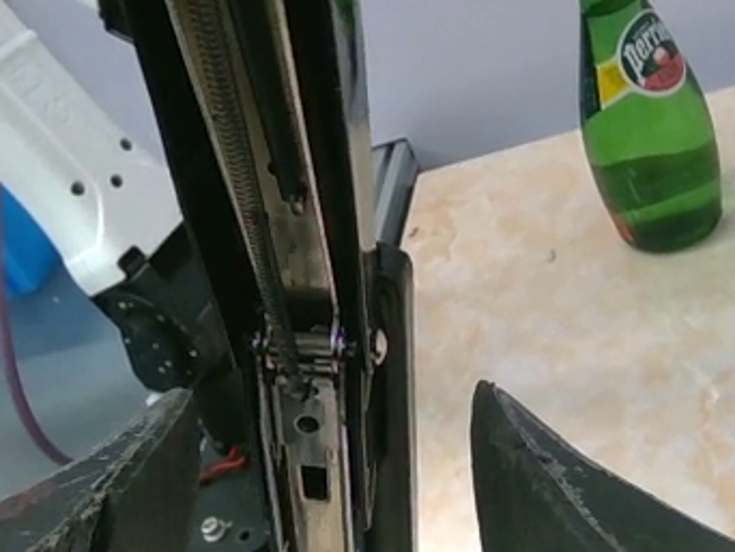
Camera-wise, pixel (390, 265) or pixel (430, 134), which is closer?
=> Pixel (390, 265)
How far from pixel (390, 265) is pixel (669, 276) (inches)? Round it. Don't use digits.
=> Fourteen inches
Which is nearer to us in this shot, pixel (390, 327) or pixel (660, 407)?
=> Pixel (390, 327)
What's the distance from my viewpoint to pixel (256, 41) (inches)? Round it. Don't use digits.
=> Four inches
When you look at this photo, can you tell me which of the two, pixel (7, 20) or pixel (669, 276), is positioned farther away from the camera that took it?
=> Pixel (669, 276)
